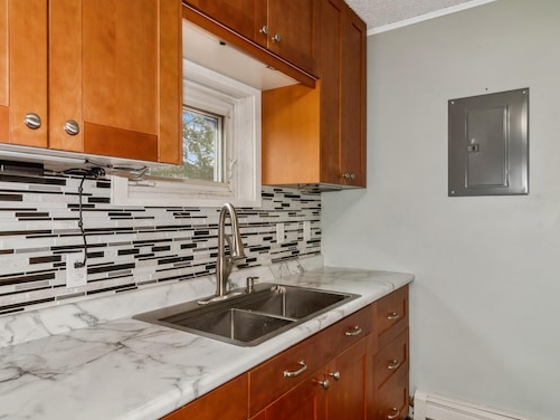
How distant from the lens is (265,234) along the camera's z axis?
83.4 inches

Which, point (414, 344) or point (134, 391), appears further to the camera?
point (414, 344)

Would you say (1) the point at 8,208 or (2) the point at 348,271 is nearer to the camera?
(1) the point at 8,208

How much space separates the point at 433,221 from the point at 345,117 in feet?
2.50

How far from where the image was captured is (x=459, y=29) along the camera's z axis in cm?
219

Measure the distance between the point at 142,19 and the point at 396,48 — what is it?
175 cm

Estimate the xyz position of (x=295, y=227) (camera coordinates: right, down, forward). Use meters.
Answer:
(0.09, 0.10, 2.38)

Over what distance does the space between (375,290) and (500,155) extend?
0.98m

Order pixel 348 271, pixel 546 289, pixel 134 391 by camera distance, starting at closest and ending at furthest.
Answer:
1. pixel 134 391
2. pixel 546 289
3. pixel 348 271

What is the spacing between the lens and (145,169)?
1227 mm

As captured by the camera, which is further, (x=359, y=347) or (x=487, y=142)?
(x=487, y=142)

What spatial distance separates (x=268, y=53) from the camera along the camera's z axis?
5.19 feet

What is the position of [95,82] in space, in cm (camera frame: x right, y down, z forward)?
(-44, -30, 94)

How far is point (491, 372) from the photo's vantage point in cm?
212

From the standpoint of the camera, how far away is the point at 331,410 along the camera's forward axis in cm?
143

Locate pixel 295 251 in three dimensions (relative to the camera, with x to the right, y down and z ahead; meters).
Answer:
(0.09, 0.25, 2.38)

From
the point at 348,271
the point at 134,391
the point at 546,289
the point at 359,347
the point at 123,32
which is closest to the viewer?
the point at 134,391

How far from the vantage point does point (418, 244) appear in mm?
2310

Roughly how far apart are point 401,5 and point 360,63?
1.19 feet

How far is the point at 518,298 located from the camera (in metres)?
2.06

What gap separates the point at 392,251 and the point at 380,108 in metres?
0.86

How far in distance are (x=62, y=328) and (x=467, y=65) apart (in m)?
2.24

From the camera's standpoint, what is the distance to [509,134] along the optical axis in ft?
6.73
